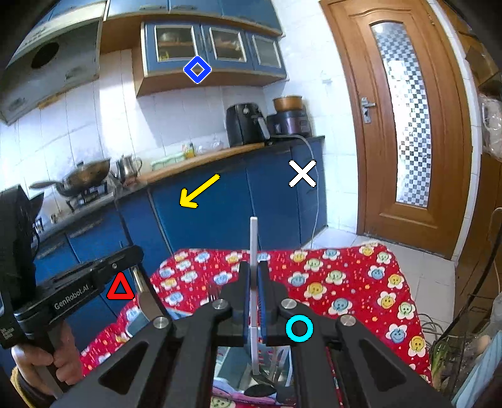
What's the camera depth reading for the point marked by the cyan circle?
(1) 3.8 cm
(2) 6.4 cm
(2) 6.4 cm
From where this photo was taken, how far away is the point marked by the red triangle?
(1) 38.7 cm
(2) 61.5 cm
(2) 61.5 cm
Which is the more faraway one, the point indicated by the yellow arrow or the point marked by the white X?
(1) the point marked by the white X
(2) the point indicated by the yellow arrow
(1) the point marked by the white X
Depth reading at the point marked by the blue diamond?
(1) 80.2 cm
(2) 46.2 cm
(1) 80.2 cm
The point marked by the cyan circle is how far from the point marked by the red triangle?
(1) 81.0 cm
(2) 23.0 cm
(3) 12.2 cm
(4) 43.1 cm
(1) 81.0 cm
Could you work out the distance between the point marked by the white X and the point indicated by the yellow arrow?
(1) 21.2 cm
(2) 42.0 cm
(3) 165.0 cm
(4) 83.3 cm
(4) 83.3 cm
